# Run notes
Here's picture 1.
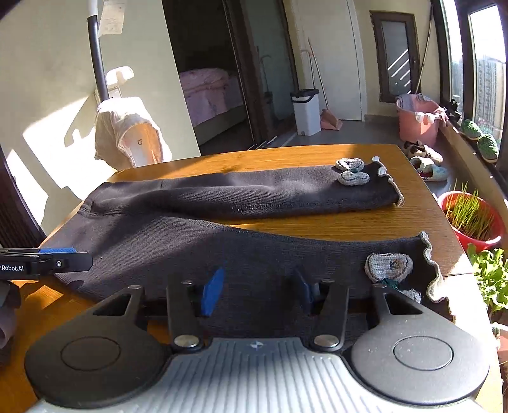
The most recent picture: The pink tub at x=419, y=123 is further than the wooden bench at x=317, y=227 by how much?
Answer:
112.7 cm more distance.
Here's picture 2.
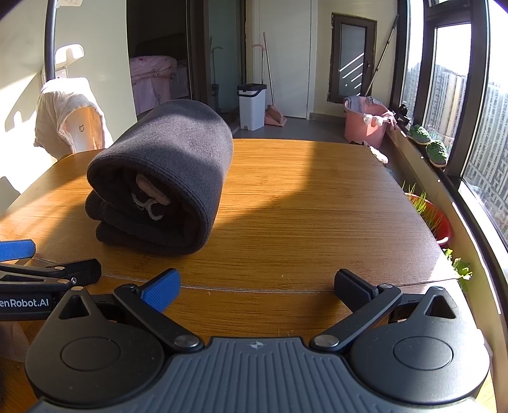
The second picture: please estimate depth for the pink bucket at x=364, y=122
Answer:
Its depth is about 156.2 cm.
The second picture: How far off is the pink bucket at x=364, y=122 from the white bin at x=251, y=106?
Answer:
Somewhere around 92.2 cm.
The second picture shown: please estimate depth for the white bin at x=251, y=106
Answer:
The depth is 181.7 cm.
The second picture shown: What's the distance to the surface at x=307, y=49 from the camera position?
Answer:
About 183.0 cm from the camera.
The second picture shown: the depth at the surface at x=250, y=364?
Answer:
4.8 cm.
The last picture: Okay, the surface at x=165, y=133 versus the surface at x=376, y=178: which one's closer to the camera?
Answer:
That's the surface at x=165, y=133.
